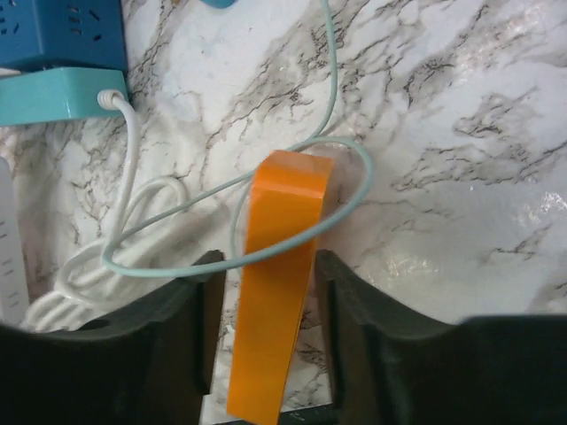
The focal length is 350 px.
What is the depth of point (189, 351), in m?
0.094
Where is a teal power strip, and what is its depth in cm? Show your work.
Position in the image: (59, 93)
Endpoints: (60, 68), (64, 119)
Size in pixels = √((64 − 60)² + (119 − 68)²) = 51 px
Actual size ≈ 3.1 cm
Depth = focal length × actual size ÷ size in pixels = 350 × 3.1 ÷ 51 = 21.3 cm
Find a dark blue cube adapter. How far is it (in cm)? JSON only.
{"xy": [44, 33], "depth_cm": 20.0}
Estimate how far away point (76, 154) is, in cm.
29.9
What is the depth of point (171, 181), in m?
0.257
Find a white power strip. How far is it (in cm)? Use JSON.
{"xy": [14, 300], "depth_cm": 32.3}
